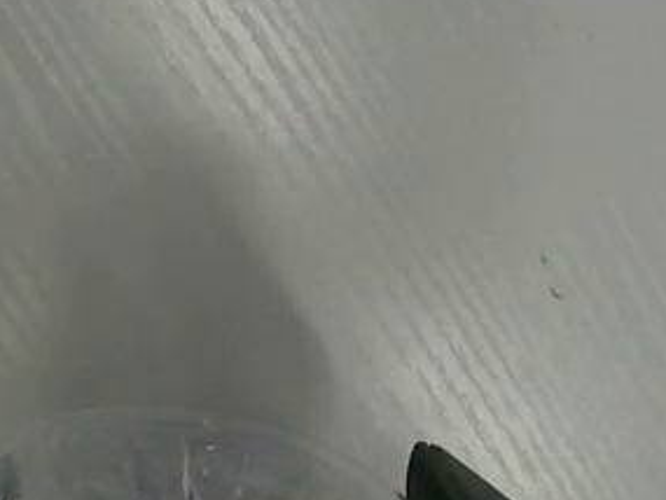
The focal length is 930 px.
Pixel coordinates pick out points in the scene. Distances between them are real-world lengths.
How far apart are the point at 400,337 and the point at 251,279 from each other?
0.105 ft

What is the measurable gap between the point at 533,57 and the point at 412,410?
72mm

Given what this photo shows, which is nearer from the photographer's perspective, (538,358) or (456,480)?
(456,480)

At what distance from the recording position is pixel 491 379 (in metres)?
0.188

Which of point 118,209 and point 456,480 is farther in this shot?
point 118,209

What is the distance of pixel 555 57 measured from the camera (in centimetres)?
18.4

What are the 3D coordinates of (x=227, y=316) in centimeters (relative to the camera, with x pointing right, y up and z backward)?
(-2.0, -1.3, -17.8)

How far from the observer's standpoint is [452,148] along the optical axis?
0.597 ft

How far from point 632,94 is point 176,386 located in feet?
0.342

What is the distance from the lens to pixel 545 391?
0.623ft

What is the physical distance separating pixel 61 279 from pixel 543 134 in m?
0.096

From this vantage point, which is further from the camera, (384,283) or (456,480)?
(384,283)

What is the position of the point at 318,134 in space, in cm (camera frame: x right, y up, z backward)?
(-0.3, 2.1, -17.8)

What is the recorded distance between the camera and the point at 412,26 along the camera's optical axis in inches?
7.03

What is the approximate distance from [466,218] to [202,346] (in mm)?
57

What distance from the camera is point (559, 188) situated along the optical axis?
0.186m

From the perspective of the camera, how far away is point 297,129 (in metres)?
0.177

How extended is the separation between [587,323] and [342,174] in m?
0.058

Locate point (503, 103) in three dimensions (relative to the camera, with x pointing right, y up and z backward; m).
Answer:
(0.032, 0.027, -0.183)

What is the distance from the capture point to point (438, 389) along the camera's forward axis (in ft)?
0.612

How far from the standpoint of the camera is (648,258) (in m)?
0.191
